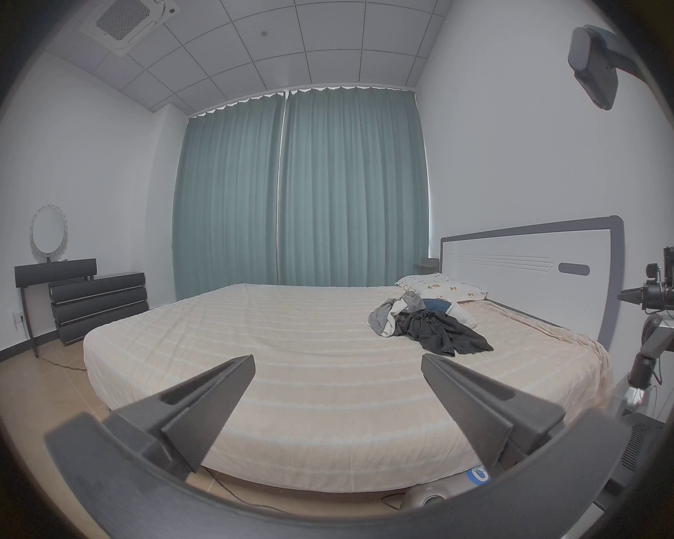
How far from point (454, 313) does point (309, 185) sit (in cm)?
183.9

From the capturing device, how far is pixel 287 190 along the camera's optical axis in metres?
1.91

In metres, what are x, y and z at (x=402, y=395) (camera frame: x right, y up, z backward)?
(0.147, -0.280, -0.342)

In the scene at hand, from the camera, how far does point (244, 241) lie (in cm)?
198.6

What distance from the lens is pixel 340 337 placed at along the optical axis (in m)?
0.64

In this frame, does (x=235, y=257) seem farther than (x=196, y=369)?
Yes

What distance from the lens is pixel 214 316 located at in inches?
31.08

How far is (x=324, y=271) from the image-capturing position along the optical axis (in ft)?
6.52

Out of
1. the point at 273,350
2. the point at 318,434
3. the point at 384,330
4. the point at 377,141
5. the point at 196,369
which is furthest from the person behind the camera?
the point at 377,141

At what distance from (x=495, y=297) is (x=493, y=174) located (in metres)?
0.75

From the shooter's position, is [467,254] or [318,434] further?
[467,254]

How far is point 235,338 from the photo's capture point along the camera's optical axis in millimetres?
593

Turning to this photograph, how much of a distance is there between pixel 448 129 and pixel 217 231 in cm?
270.4

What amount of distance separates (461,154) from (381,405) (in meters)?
1.71

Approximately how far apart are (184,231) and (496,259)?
10.593 feet

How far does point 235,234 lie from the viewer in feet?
6.50

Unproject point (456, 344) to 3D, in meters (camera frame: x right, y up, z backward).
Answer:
(0.393, -0.248, -0.505)

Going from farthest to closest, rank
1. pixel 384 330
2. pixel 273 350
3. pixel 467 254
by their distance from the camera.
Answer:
pixel 467 254 → pixel 384 330 → pixel 273 350

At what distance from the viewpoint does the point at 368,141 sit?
1.82m

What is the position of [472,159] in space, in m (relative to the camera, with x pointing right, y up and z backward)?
(0.988, 0.791, -1.000)

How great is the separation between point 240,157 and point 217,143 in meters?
0.51

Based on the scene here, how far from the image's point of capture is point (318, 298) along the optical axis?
1226mm
